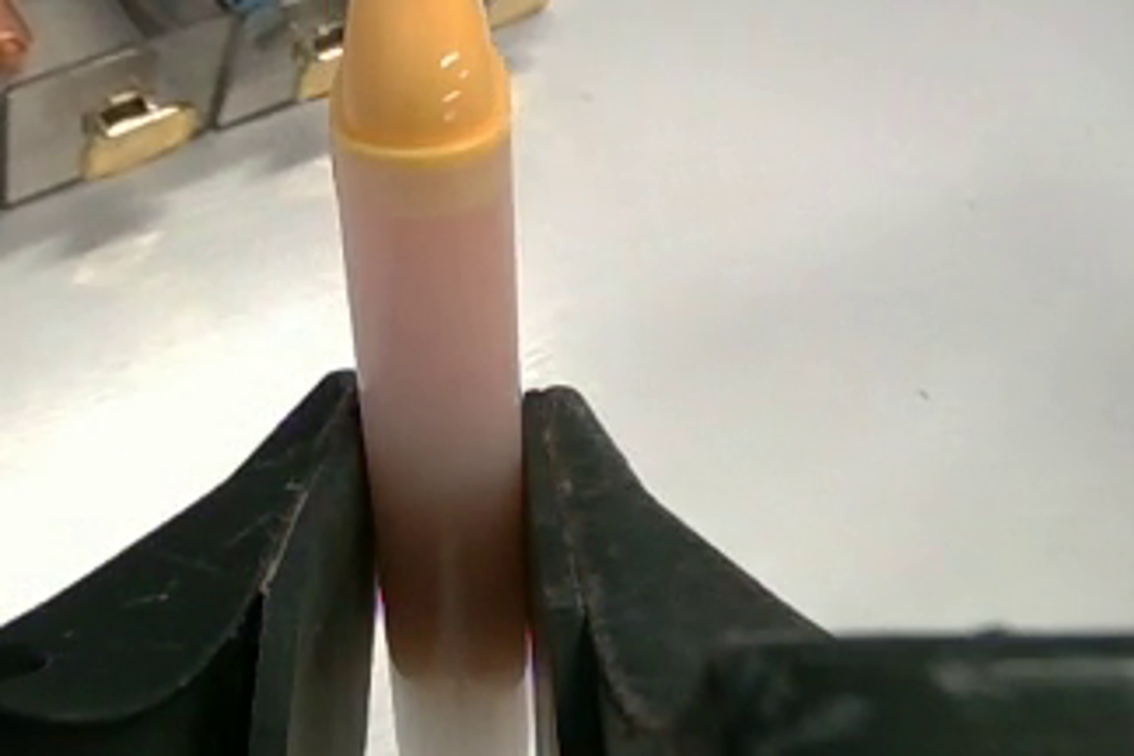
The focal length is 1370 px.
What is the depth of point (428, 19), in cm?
10.2
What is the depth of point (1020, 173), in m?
0.604
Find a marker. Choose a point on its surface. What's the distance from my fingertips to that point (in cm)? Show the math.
Where the fingertips would meet: pixel (452, 407), depth: about 14.9 cm
Marker: pixel (421, 89), depth: about 10.2 cm
Ahead = object depth - fingertip depth = 10.2 - 14.9 = -4.7 cm
Right of the fingertips: about 0.0 cm
Down from the fingertips: about -2.9 cm
Distance = sqrt(ahead^2 + right^2 + down^2) = sqrt((-4.7)^2 + 0.0^2 + (-2.9)^2) = 5.5 cm
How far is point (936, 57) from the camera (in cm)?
62.5
